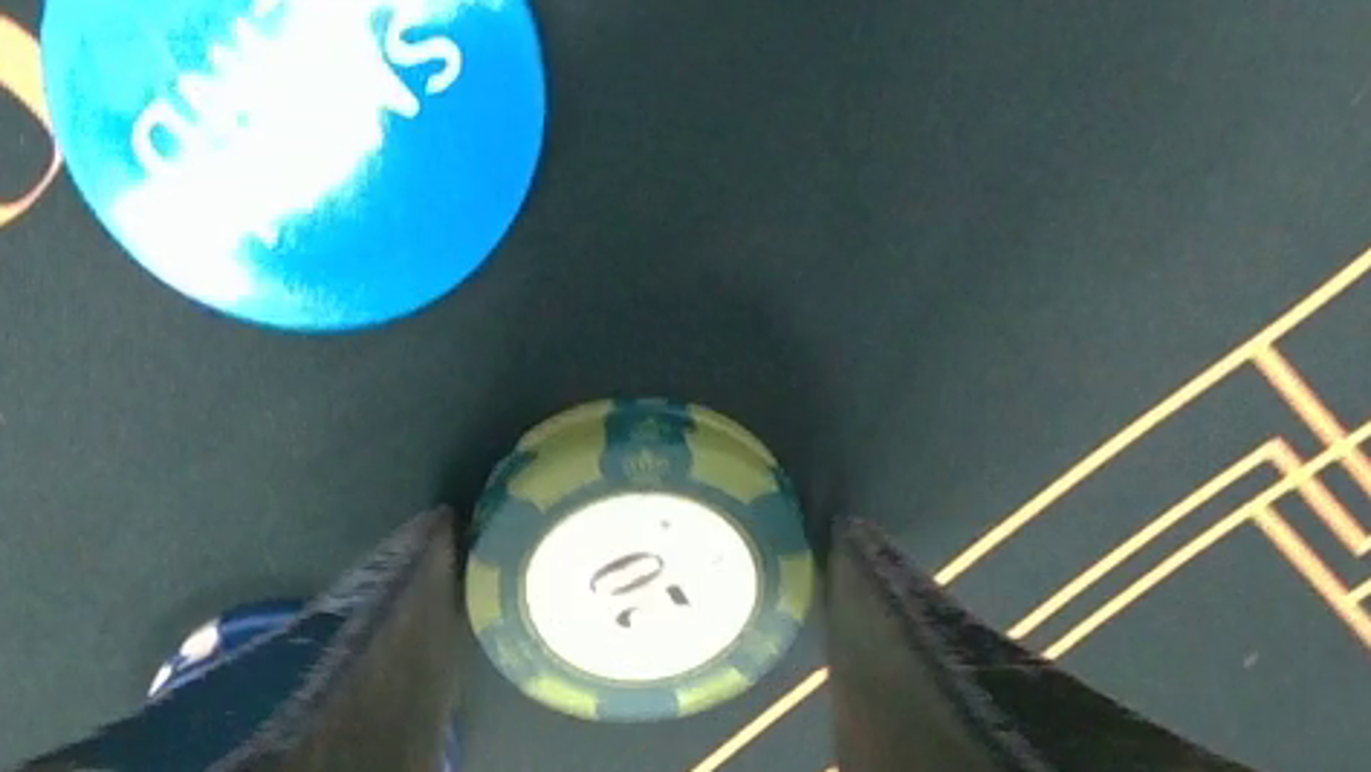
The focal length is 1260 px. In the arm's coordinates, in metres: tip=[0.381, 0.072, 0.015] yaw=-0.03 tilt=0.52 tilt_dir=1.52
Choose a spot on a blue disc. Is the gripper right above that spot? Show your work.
Blue disc: at (293, 62)
Spot straight below the gripper: (641, 545)
Offset right in the image ≈ -0.036 m
Offset up in the image ≈ 0.056 m
Image right, in the arm's axes = (cos(yaw), sin(yaw)) = (cos(-0.03), sin(-0.03)) = (1.000, -0.030)
Image up, in the arm's axes = (-sin(yaw), cos(yaw)) = (0.030, 1.000)
Move = offset right * image right + offset up * image up = -0.036 * (1.000, -0.030) + 0.056 * (0.030, 1.000) = (-0.034, 0.057) m
Goal = tip + move = (0.381, 0.072) + (-0.034, 0.057) = (0.347, 0.129) m
Distance to move = sqrt((-0.034)^2 + 0.057^2) = 0.066 m
Lined up (within 0.02 m)? 0.066 >= 0.02, so no
